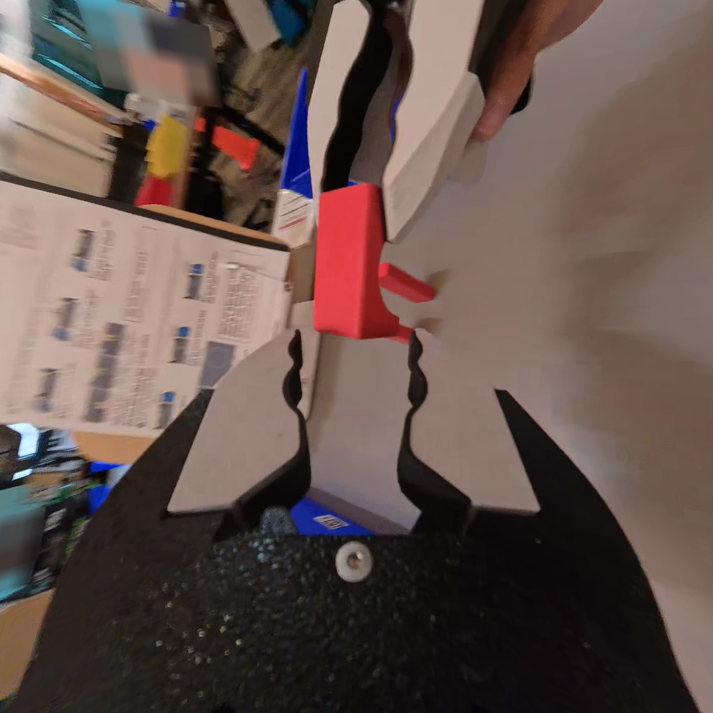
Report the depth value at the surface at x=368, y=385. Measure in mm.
around 427 millimeters
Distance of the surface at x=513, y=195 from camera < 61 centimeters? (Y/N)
Y
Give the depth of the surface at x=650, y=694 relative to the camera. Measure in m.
around 0.039 meters
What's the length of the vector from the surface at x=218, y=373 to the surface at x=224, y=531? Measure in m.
around 0.390 meters
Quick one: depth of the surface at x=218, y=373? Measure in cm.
around 41.3 centimeters
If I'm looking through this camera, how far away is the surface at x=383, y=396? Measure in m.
around 0.404 meters
